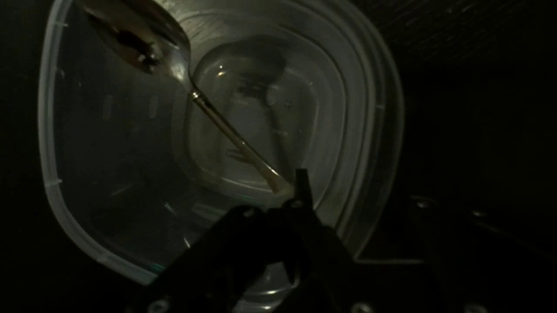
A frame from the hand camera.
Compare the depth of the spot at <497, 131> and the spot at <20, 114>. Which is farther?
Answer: spot at <20, 114>
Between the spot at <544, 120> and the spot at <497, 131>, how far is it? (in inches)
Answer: 0.9
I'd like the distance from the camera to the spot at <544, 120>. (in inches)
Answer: 7.2
